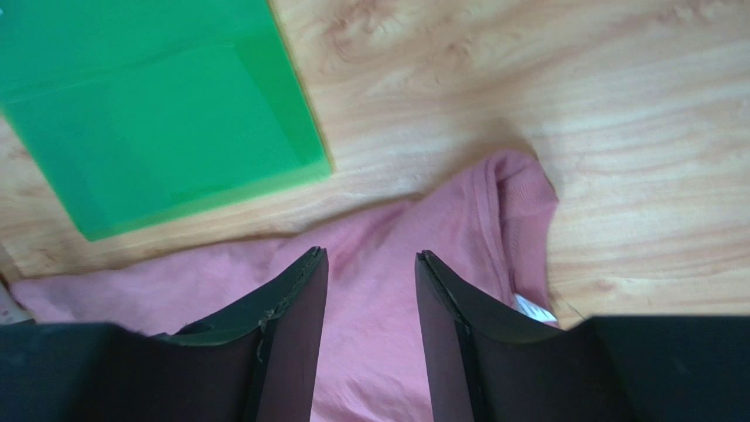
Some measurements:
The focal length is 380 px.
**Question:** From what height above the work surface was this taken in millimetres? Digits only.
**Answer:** 216

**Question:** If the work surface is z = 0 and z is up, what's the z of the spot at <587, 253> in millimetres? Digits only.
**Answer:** 0

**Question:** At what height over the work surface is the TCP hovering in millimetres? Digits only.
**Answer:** 97

